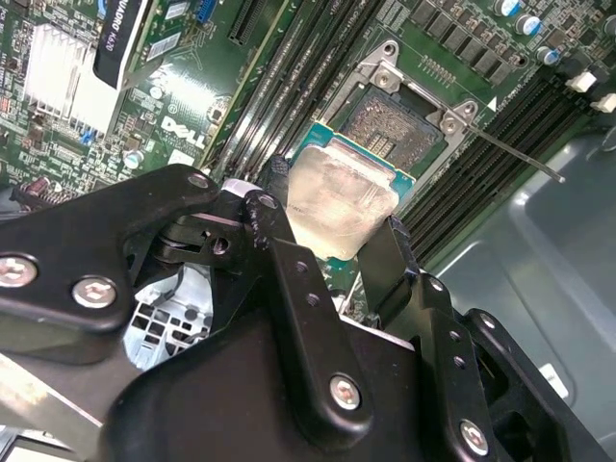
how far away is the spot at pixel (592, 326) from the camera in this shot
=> 16.6 centimeters
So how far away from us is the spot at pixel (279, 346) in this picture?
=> 7.1 centimeters
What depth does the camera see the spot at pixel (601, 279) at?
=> 17.3 centimeters
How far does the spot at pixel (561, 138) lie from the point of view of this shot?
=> 21.6 centimeters
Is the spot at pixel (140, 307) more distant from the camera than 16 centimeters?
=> yes
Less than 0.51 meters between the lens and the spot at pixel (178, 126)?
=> yes
